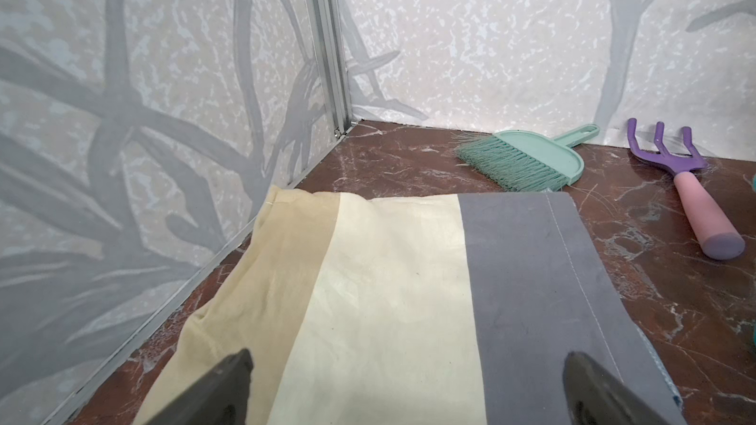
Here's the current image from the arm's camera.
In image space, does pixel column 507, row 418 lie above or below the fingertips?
Below
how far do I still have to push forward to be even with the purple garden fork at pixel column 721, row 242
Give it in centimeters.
~14.4 cm
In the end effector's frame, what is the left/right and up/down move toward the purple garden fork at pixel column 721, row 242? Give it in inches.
Right: 9.9 in; down: 2.4 in
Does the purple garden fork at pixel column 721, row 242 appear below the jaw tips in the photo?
No
